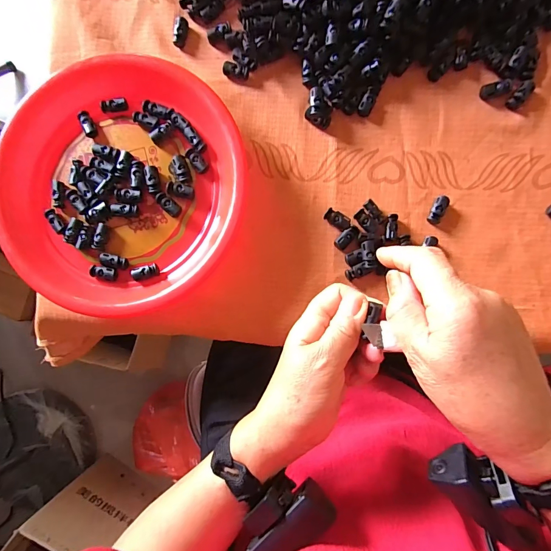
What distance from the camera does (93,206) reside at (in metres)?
0.36

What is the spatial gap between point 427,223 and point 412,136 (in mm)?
91

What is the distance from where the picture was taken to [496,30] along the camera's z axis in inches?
15.25

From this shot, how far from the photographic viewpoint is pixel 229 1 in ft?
1.33

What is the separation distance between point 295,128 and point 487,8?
211mm

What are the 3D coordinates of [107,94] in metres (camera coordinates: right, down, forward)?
(-0.177, -0.187, 0.376)

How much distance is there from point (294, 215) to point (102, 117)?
0.23 m

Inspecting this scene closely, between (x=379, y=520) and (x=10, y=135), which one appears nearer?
(x=379, y=520)

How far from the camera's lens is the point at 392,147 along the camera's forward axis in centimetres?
38.7

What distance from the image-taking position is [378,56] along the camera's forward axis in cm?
38.1

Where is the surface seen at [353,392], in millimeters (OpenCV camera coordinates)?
(85, 130, 383)

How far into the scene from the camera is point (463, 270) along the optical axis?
1.221 ft

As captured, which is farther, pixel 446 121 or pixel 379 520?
pixel 446 121

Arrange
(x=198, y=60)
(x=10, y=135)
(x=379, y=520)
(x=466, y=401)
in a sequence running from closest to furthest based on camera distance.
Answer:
(x=466, y=401) → (x=379, y=520) → (x=10, y=135) → (x=198, y=60)

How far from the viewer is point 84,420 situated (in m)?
0.83

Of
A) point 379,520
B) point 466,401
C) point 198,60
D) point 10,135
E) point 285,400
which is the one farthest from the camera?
point 198,60

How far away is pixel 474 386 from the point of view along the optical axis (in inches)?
7.96

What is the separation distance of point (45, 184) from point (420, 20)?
0.41 meters

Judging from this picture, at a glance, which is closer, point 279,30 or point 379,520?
point 379,520

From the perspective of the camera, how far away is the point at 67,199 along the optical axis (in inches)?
14.40

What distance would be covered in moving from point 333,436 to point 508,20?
0.44 m

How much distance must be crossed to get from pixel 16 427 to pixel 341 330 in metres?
0.96

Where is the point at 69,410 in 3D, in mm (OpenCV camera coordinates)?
(-520, 343, 827)
